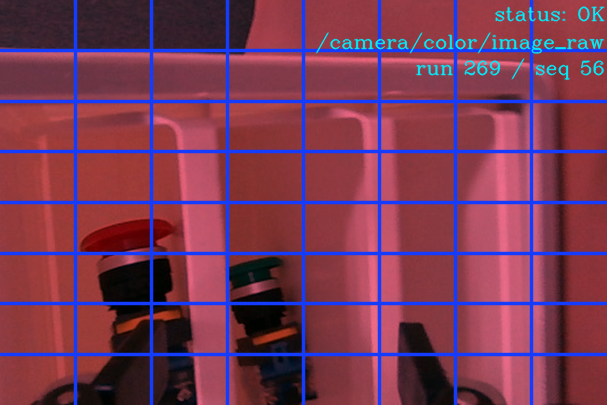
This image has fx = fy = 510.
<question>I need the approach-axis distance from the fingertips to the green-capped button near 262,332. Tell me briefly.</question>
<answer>87 millimetres or so.</answer>
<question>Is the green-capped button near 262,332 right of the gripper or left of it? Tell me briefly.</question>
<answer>For the green-capped button near 262,332, it's left.</answer>
